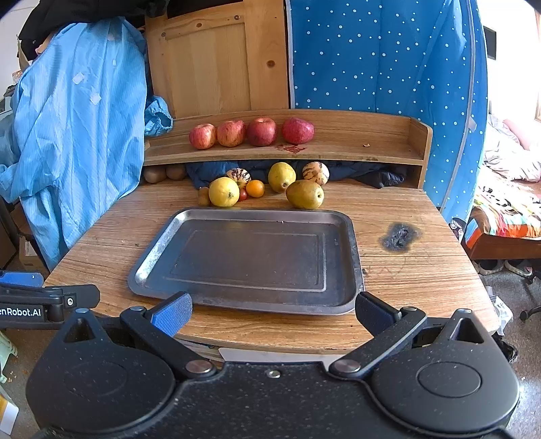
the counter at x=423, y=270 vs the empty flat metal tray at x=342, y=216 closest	counter
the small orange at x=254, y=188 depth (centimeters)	46
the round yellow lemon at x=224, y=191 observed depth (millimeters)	420
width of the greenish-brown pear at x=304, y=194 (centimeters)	6
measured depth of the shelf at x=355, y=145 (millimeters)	505
